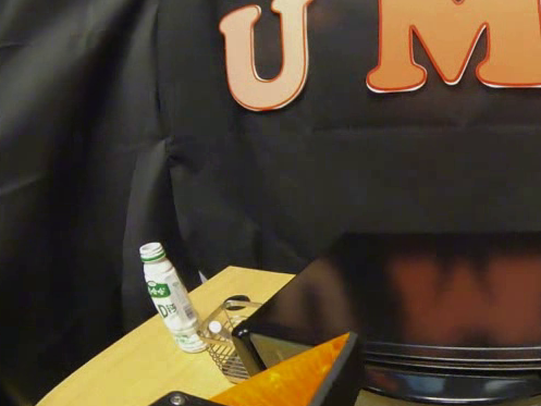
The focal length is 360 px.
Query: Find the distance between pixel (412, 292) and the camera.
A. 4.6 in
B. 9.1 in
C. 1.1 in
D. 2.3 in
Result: B.
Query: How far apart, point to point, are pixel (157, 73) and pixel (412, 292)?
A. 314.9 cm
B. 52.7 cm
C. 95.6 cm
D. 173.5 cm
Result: C.
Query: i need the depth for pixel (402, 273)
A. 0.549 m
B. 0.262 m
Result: B.
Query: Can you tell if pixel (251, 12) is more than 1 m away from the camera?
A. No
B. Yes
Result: A.
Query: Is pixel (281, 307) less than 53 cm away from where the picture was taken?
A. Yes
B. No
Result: A.
